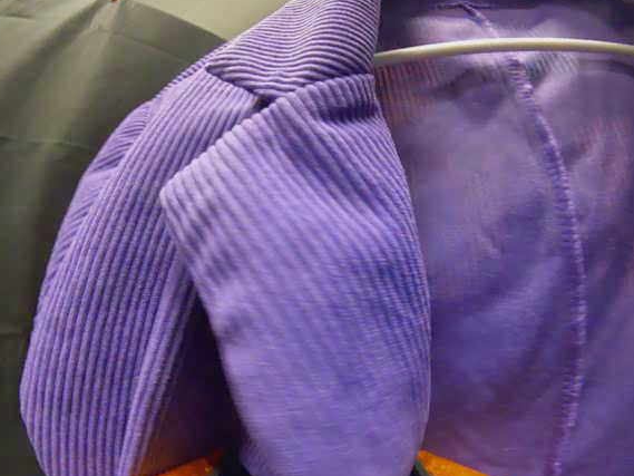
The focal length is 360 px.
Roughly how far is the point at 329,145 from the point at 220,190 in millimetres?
34

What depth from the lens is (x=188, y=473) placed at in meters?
0.091

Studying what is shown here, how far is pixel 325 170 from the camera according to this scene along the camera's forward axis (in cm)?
10.1

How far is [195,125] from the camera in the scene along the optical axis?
0.110 m

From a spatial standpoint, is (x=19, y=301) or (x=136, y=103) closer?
(x=19, y=301)

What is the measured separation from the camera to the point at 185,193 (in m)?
0.095

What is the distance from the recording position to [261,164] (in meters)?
0.098

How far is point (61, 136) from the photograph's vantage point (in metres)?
0.557

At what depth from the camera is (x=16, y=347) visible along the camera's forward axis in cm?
40.8

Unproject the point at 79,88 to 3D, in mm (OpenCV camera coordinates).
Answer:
(-512, -403, 594)

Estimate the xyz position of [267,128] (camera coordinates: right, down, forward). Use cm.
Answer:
(-1.4, -3.7, 10.0)

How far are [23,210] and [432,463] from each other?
2.290ft

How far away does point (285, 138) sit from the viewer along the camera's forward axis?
0.101m

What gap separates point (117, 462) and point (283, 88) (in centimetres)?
15.2

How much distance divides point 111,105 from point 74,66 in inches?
6.40

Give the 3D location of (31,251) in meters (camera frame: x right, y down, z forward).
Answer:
(-0.497, 0.001, 0.478)

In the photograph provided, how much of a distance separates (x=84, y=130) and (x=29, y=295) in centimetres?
39.4

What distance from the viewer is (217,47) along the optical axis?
102.2 centimetres

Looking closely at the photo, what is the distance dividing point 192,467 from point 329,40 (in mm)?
184
